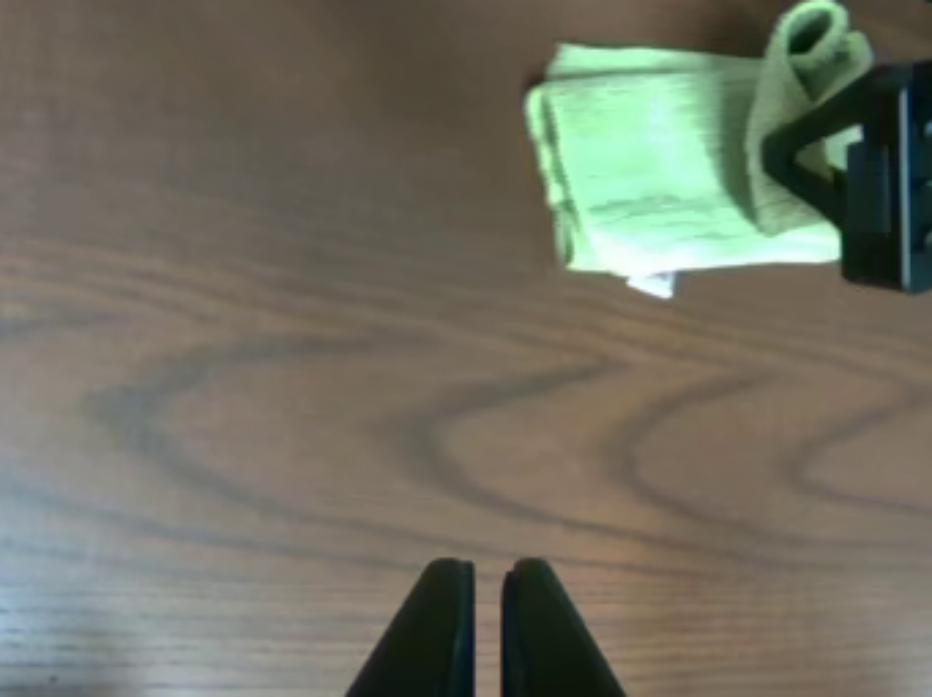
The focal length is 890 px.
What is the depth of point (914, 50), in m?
0.498
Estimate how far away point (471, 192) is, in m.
0.388
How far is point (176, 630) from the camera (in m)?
0.325
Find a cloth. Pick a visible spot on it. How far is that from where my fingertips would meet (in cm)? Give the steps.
Where the fingertips would meet: at (474, 602), depth ≈ 9.5 cm
Cloth: at (649, 118), depth ≈ 41.4 cm
Forward = object depth − fingertip depth = 41.4 − 9.5 = 31.9 cm
Right of the fingertips ≈ 7.8 cm
Down from the fingertips ≈ -11.2 cm
Total distance = √(forward² + right² + down²) = √(31.9² + 7.8² + (-11.2)²) = 34.7 cm
